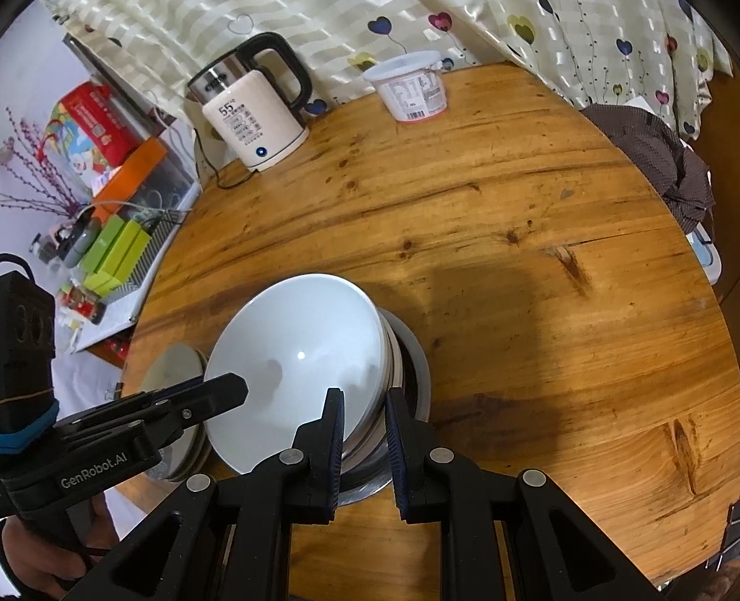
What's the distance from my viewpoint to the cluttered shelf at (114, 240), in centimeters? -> Estimated at 51.5 cm.
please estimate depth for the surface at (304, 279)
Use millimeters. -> It's 171 mm away.
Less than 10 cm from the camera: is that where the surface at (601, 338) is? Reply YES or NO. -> NO
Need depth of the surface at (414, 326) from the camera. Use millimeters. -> I'd estimate 216 mm.
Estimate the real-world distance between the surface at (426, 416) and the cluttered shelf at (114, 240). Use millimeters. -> roughly 758 mm
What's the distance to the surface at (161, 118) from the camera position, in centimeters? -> Roughly 59.6 cm from the viewpoint.
